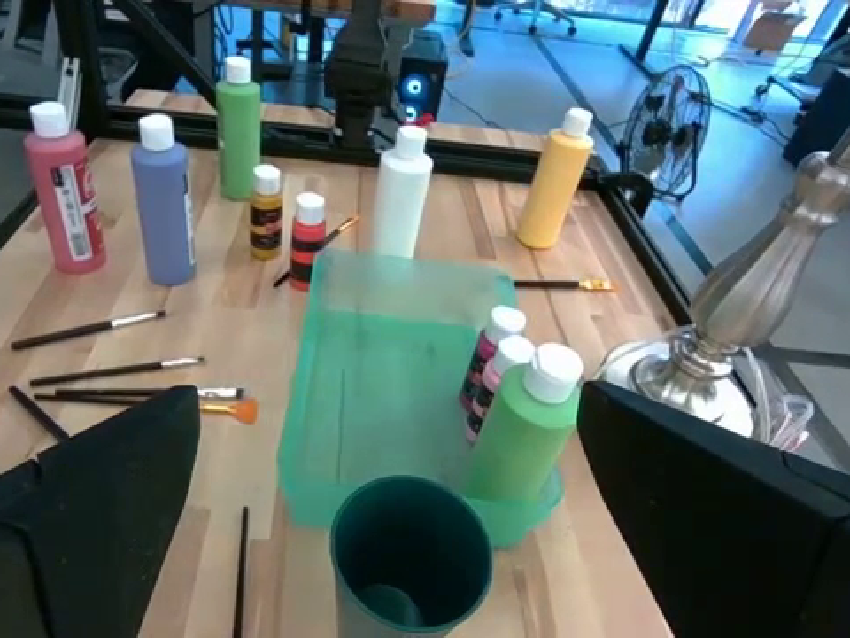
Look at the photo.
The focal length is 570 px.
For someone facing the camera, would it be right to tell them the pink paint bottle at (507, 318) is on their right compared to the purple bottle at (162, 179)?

No.

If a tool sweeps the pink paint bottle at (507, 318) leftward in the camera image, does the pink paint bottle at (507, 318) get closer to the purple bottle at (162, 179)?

Yes.

